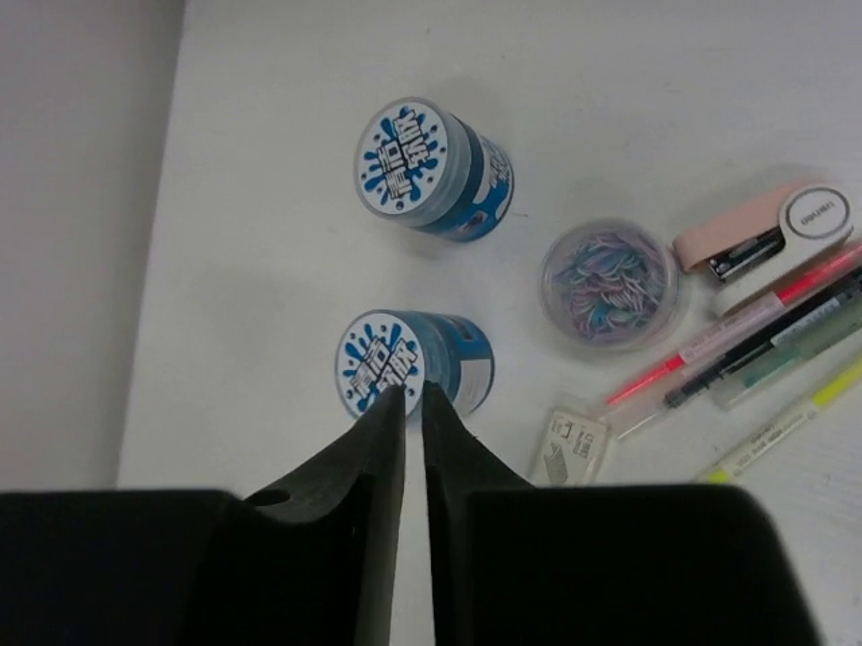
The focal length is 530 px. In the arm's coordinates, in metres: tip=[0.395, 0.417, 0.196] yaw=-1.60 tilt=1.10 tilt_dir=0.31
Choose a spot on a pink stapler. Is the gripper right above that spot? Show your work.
Pink stapler: pixel (768, 229)
Where the gripper would land: (593, 392)
Offset right in the picture ≈ 0.086 m
Offset up in the picture ≈ 0.068 m
Picture right, in the arm's axes = (cos(yaw), sin(yaw)) = (cos(-1.60), sin(-1.60)) = (-0.029, -1.000)
Picture up, in the arm's axes = (-sin(yaw), cos(yaw)) = (1.000, -0.029)
Move = offset right × picture right + offset up × picture up = 0.086 × (-0.029, -1.000) + 0.068 × (1.000, -0.029) = (0.066, -0.088) m
Goal = tip + move = (0.395, 0.417) + (0.066, -0.088) = (0.461, 0.329) m
Length of the move = √(0.066² + (-0.088)²) = 0.110 m
Lined up (within 0.02 m)? 0.110 ≥ 0.02, so no
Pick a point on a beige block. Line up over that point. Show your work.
Beige block: pixel (573, 446)
Where the gripper would land: (593, 392)
Offset right in the picture ≈ -0.007 m
Offset up in the picture ≈ -0.027 m
Picture right, in the arm's axes = (cos(yaw), sin(yaw)) = (cos(-1.60), sin(-1.60)) = (-0.029, -1.000)
Picture up, in the arm's axes = (-sin(yaw), cos(yaw)) = (1.000, -0.029)
Move = offset right × picture right + offset up × picture up = -0.007 × (-0.029, -1.000) + (-0.027) × (1.000, -0.029) = (-0.027, 0.008) m
Goal = tip + move = (0.395, 0.417) + (-0.027, 0.008) = (0.368, 0.425) m
Length of the move = √((-0.027)² + 0.008²) = 0.028 m
Lined up already (within 0.02 m)? 0.028 ≥ 0.02, so no
